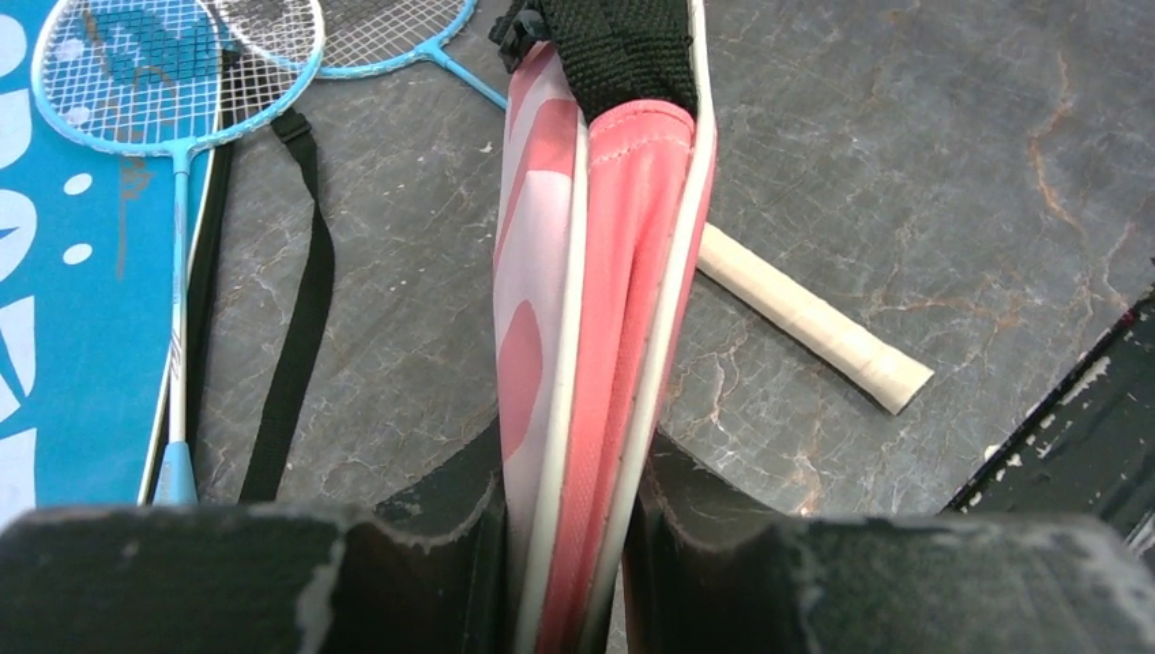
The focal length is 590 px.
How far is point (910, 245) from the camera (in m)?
0.373
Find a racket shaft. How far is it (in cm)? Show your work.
Position in the image: (880, 368)
Opposite edges: (793, 337), (819, 299)
Size in pixels = sqrt((819 - 793)**2 + (337 - 299)**2) = 46 px
Real size ~ 2.5 cm
Depth = focal length * real size / size in pixels = 590 * 2.5 / 46 = 32.1 cm
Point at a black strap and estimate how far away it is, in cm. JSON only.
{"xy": [290, 126], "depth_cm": 40.7}
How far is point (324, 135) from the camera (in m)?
0.418
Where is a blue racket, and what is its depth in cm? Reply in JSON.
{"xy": [130, 71], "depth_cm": 41.7}
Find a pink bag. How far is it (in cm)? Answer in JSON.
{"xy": [608, 180], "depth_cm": 9.1}
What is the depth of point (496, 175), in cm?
39.9
